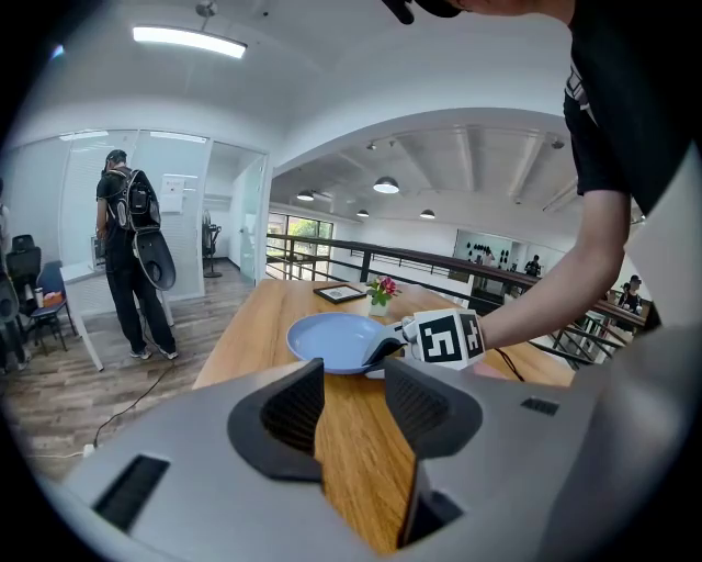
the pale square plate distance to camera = not visible
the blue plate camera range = 0.40 m
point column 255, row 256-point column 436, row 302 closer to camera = point column 436, row 302
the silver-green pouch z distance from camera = not in frame
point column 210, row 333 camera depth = 1.38 m
